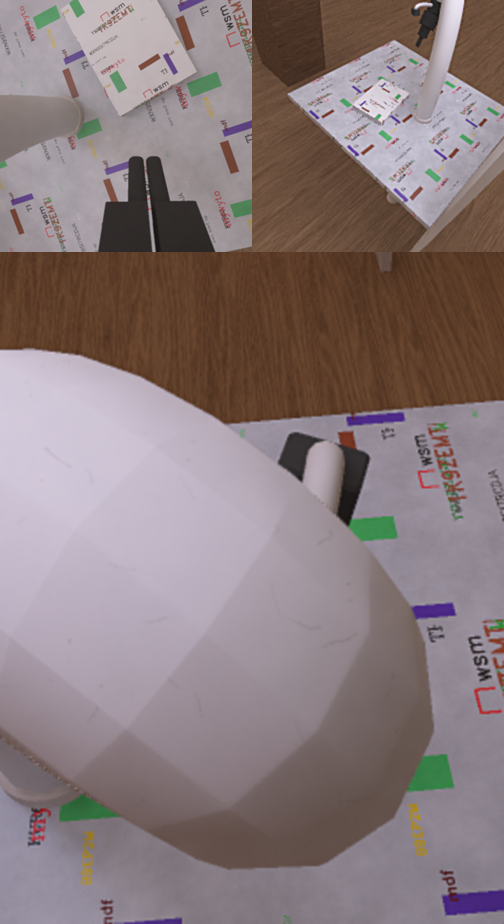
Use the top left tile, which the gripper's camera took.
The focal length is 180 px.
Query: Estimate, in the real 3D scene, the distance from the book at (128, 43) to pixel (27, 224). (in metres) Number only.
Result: 0.466
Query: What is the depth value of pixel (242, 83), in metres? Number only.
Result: 0.324
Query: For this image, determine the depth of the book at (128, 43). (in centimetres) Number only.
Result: 33.6
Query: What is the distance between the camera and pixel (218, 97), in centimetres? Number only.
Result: 33.4
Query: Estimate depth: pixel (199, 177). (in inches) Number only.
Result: 13.8
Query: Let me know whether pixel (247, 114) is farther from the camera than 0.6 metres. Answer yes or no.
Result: no
